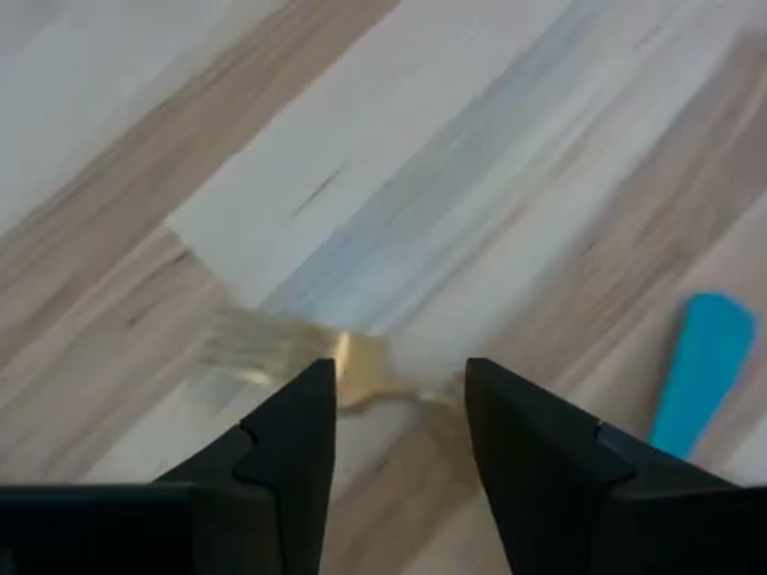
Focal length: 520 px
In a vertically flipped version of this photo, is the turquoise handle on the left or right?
right
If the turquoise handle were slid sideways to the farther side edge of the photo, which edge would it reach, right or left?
left
